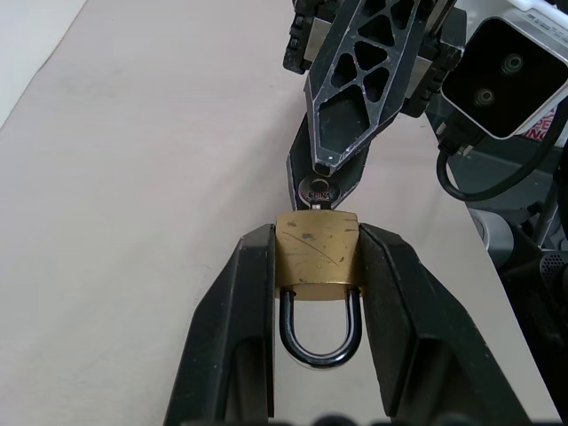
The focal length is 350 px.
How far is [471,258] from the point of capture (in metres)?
0.234

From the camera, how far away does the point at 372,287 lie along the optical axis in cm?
8.6

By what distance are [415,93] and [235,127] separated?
0.593ft

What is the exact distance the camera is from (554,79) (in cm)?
14.1

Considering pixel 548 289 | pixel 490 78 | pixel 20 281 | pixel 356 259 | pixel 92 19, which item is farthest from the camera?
pixel 92 19

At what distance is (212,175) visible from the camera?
26.6 cm

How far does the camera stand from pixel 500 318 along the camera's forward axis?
0.213 meters

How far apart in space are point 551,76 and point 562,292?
210mm

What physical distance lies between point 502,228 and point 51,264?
0.388 m

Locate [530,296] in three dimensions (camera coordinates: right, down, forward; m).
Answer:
(0.207, 0.070, 0.291)

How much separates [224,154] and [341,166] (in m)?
0.190

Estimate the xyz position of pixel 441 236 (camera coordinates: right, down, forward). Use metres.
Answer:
(0.109, 0.015, 0.242)

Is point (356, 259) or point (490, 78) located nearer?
point (356, 259)

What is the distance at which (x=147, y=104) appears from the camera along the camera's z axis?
1.024 feet

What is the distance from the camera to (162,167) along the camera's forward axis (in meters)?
0.268

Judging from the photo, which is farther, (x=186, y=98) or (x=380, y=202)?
(x=186, y=98)

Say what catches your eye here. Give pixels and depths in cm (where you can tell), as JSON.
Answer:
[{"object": "silver shackle", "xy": [318, 334]}, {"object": "brass padlock", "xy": [318, 259], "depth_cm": 9.3}, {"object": "key", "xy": [318, 191], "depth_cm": 10.0}]

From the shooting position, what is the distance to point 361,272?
0.093 m
